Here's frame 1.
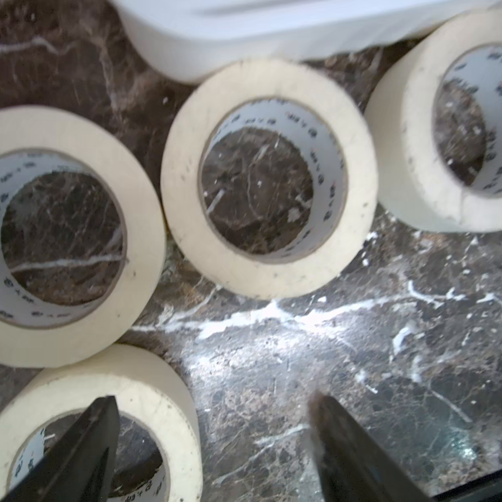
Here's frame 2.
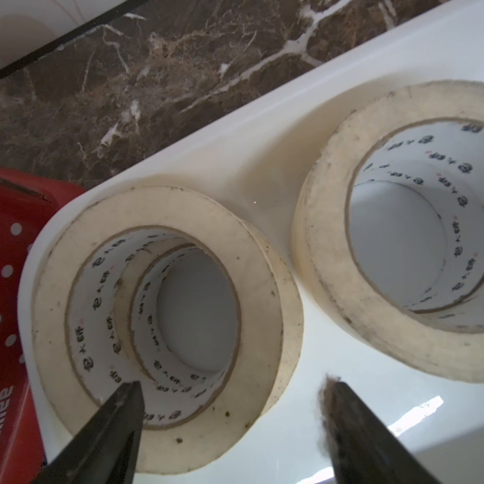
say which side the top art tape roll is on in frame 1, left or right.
Left
